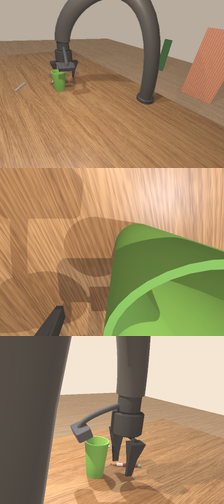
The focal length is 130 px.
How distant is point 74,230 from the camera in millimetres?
131

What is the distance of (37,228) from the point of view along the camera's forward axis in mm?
129

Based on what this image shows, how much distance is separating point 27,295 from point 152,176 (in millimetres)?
201

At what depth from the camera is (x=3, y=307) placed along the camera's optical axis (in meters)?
0.171

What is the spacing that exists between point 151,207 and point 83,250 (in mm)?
84

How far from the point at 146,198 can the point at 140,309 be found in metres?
0.098

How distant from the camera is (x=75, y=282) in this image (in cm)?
15.7

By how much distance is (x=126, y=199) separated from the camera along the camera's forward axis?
0.121 m

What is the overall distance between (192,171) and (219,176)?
0.082 feet

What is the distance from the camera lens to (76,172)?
0.363 ft

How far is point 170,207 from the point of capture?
125mm

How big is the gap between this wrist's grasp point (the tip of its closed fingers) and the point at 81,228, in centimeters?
8.8

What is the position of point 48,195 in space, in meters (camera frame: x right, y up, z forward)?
(-0.061, 0.053, 0.117)

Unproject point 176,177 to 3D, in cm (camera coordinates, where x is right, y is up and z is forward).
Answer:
(5.8, 6.7, 11.5)

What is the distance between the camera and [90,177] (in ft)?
0.370

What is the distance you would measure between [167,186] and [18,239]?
0.526 ft

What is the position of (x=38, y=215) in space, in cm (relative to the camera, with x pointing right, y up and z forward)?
(-7.4, 3.6, 12.4)

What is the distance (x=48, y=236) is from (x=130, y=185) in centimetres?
9.8

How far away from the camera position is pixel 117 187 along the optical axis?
0.116 meters
